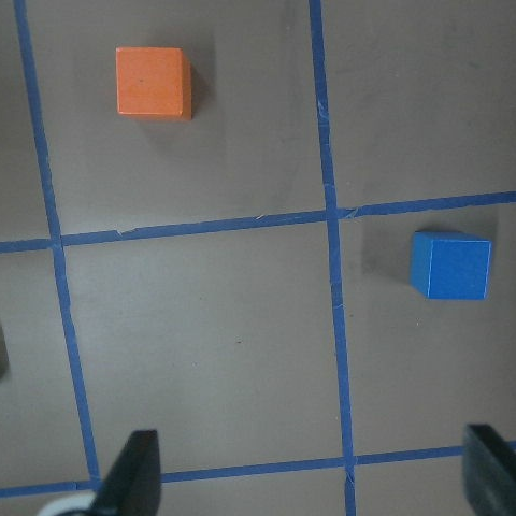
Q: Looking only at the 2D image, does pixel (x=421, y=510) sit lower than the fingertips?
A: yes
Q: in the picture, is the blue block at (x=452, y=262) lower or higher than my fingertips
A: higher
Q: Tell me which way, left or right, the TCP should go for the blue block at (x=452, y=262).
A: right
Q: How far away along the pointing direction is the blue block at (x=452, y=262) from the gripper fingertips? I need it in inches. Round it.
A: 10in
